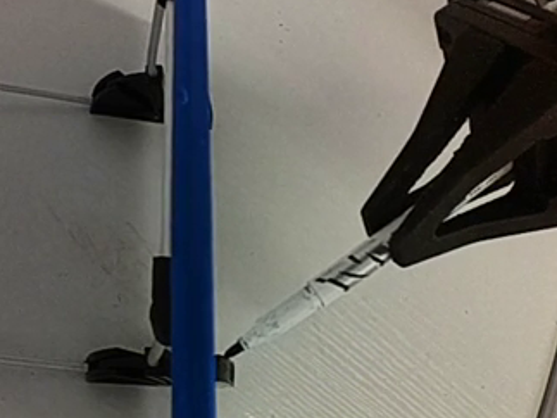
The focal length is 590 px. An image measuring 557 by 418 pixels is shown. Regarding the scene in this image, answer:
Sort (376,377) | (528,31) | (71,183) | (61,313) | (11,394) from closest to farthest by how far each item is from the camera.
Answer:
(528,31) < (11,394) < (61,313) < (71,183) < (376,377)

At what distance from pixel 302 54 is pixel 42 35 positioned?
0.616 feet

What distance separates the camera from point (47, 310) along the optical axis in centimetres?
27.5

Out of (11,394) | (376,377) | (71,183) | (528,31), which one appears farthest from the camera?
(376,377)

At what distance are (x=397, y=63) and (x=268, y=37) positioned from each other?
0.118 meters

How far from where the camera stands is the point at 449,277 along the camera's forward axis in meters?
0.398

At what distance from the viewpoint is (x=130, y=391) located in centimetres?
27.6

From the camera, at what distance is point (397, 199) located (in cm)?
19.4

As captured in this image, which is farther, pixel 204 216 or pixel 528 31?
pixel 528 31

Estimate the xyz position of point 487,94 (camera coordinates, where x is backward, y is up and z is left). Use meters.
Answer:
(-0.197, 0.041, -0.074)

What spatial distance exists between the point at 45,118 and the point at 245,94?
133 mm

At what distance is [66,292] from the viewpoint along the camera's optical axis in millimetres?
283

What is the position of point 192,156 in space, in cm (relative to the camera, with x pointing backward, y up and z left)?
(-8.6, 0.8, 1.3)

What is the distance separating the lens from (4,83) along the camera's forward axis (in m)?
0.317

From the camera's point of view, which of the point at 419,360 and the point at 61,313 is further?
the point at 419,360

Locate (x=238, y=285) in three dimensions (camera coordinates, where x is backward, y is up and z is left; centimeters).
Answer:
(-32.6, -4.3, 2.2)

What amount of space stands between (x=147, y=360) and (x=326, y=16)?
1.021ft

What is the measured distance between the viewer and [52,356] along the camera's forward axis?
0.875 feet

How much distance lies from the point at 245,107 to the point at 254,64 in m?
0.040

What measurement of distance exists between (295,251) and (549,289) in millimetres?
234

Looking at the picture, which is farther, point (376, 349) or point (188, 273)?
point (376, 349)

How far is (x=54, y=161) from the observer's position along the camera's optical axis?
310 millimetres

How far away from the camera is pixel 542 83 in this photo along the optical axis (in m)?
0.176
